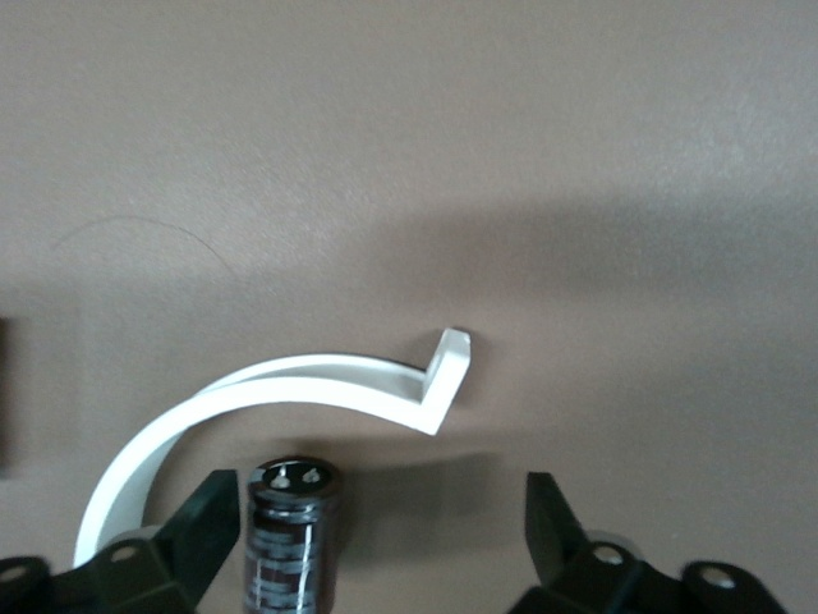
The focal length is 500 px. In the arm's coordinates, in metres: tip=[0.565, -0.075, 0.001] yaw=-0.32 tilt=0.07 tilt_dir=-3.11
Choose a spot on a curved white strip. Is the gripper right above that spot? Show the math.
Curved white strip: at (404, 395)
Where the gripper would land: (384, 490)
Offset right in the image ~ 0.010 m
Offset up in the image ~ 0.041 m
Image right, in the arm's axes = (cos(yaw), sin(yaw)) = (cos(-0.32), sin(-0.32)) = (0.949, -0.315)
Image up, in the arm's axes = (-sin(yaw), cos(yaw)) = (0.315, 0.949)
Move = offset right * image right + offset up * image up = 0.010 * (0.949, -0.315) + 0.041 * (0.315, 0.949) = (0.022, 0.036) m
Goal = tip + move = (0.565, -0.075) + (0.022, 0.036) = (0.587, -0.039) m
Distance to move = sqrt(0.022**2 + 0.036**2) = 0.042 m
Lined up (within 0.02 m)? 0.042 >= 0.02, so no
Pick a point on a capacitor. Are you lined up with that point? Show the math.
Capacitor: at (290, 568)
Where the gripper would land: (384, 490)
Offset right in the image ~ -0.023 m
Offset up in the image ~ -0.008 m
Image right, in the arm's axes = (cos(yaw), sin(yaw)) = (cos(-0.32), sin(-0.32)) = (0.949, -0.315)
Image up, in the arm's axes = (-sin(yaw), cos(yaw)) = (0.315, 0.949)
Move = offset right * image right + offset up * image up = -0.023 * (0.949, -0.315) + (-0.008) * (0.315, 0.949) = (-0.024, 0.000) m
Goal = tip + move = (0.565, -0.075) + (-0.024, 0.000) = (0.541, -0.075) m
Distance to move = sqrt((-0.024)**2 + 0.000**2) = 0.024 m
Lined up (within 0.02 m)? 0.024 >= 0.02, so no
